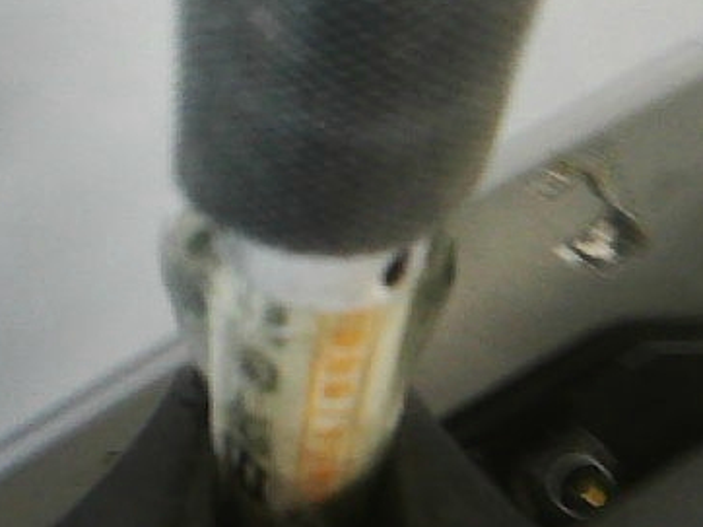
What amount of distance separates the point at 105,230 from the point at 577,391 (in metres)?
0.724

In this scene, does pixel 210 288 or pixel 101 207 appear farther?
pixel 101 207

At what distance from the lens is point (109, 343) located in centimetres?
25.5

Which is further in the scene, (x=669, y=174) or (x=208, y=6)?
(x=669, y=174)

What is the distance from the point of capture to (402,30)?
2.36 inches

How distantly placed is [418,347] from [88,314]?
0.537 ft

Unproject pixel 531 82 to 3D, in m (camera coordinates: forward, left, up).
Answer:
(0.262, -0.049, 0.049)

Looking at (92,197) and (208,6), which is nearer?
(208,6)

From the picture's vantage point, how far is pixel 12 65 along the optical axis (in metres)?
0.166

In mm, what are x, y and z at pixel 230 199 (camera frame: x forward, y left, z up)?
(72, 9, 5)

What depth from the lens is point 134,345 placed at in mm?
263

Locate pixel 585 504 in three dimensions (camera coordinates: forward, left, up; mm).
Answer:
(764, -181, -186)

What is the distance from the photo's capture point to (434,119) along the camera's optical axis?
0.066m

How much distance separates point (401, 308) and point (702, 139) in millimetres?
1002

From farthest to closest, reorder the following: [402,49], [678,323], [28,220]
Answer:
[678,323], [28,220], [402,49]

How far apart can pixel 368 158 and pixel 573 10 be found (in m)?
0.194

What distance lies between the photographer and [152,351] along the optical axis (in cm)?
27.1

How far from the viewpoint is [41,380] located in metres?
0.252

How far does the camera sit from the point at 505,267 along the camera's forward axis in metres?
0.985

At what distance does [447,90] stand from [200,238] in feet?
0.086

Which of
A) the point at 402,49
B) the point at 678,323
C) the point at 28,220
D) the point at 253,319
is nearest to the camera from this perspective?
the point at 402,49

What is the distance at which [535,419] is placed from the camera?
2.864 feet

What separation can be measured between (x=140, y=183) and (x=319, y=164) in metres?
0.151
